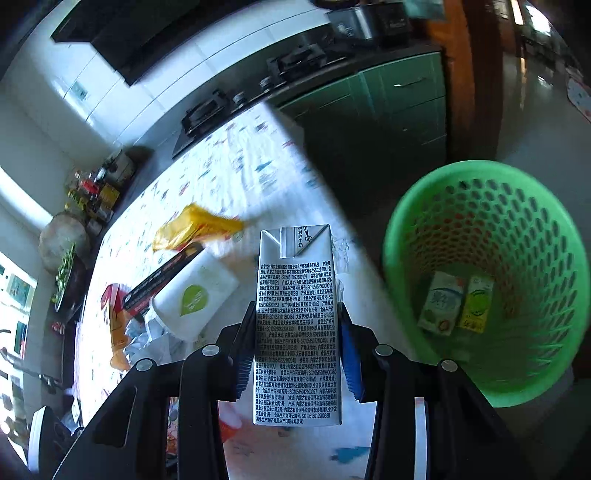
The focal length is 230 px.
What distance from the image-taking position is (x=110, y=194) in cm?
79.9

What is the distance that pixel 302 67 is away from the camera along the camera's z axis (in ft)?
2.143

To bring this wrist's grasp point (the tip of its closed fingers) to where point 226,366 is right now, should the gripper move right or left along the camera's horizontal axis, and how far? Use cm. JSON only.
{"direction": "left", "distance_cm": 2.6}

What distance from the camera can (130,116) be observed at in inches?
31.48

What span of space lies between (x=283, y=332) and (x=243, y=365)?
0.097 feet

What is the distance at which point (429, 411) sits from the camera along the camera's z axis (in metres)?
0.055

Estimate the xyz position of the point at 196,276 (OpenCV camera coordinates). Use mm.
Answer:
(-93, 24, 201)

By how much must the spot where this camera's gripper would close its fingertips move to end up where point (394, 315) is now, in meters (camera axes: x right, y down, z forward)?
(0.079, 0.015, 0.036)

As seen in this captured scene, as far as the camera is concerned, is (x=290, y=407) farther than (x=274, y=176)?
No

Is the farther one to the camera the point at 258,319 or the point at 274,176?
the point at 274,176

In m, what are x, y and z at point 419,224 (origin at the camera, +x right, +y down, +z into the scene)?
(0.148, -0.032, 0.240)

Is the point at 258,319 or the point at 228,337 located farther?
the point at 258,319

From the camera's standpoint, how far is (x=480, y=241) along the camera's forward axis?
285 millimetres

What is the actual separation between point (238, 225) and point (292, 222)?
0.073m

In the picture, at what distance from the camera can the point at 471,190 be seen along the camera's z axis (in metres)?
0.222

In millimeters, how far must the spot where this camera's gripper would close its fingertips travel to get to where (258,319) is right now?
27

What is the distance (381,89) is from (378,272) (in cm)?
73.7

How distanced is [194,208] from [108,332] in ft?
0.720

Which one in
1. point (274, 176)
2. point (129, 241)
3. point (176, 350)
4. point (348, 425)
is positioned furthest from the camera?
point (129, 241)

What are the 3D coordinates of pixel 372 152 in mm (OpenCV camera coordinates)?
(313, -397, 816)

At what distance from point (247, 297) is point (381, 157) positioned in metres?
0.860

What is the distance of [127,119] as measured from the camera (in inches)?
31.44

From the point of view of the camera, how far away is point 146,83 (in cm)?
70.3

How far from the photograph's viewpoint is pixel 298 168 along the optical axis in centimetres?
30.0

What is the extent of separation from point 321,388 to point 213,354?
52mm

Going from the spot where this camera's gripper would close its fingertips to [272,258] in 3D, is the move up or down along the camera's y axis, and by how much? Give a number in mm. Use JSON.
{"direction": "up", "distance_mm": 33}

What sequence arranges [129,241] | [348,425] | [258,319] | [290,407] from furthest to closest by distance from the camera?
[129,241] > [348,425] > [258,319] > [290,407]
